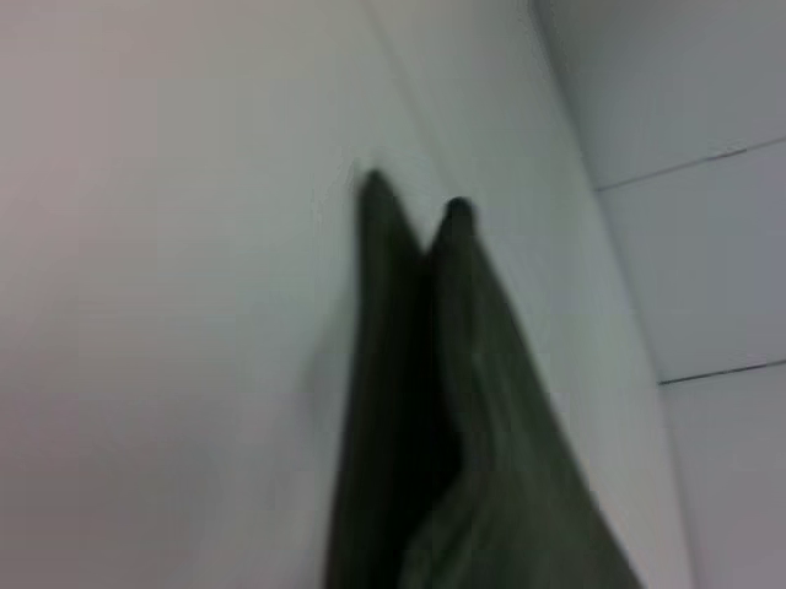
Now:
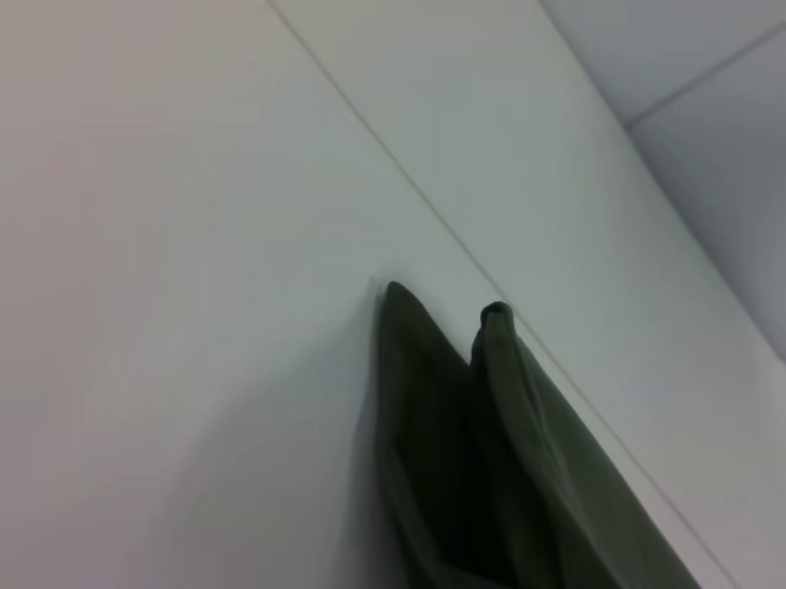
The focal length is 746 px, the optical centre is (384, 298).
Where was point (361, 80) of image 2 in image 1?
out of view
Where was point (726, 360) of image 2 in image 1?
[547, 153]
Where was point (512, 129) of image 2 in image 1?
out of view
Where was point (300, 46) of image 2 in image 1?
out of view
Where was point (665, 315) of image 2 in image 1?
[502, 78]
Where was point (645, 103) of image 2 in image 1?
out of view
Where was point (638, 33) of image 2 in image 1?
out of view
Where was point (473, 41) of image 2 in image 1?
out of view
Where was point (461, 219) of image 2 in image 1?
out of view
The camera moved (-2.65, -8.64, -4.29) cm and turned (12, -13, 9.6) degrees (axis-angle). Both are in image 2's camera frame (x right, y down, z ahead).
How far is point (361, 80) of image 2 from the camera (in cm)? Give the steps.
In image 1: out of view, so can't triangulate
Depth ≈ 37.4 cm
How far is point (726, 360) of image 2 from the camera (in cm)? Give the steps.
In image 1: (547, 153)
Lens distortion: small
With the camera's turn undone = (547, 153) rotated by (-12, 13, -9.6) degrees = (715, 265)
Parallax in y = 265 - 360 = -95 px
Pixels from centre = 265 - 298 = -33 px
Depth = (focal length × move down - pixels from centre × move ahead) / parallax = (746 × (-8.64) - (-33) × (-4.29)) / (-95) = (-6445.44 - 141.57) / (-95) = -6587.01 / (-95) = 69.3 cm
